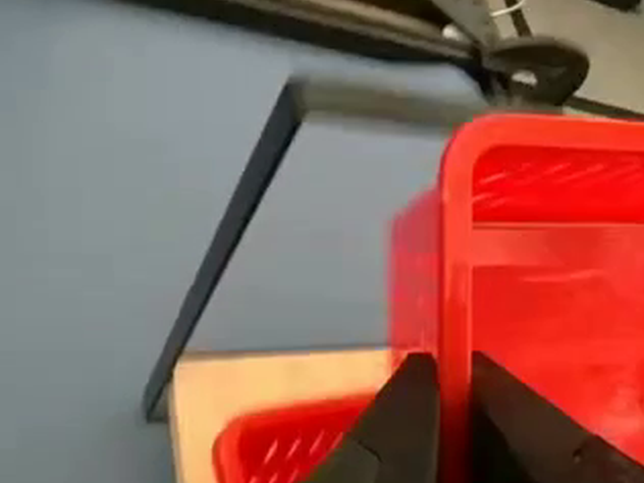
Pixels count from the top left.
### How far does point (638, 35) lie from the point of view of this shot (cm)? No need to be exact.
Estimated at 273 cm.

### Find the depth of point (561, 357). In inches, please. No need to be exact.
7 in.

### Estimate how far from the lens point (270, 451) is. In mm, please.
Estimated at 178 mm.

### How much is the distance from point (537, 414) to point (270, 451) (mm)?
It's about 114 mm.

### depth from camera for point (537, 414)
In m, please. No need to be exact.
Close to 0.08 m.

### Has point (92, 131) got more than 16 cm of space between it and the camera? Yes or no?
Yes.

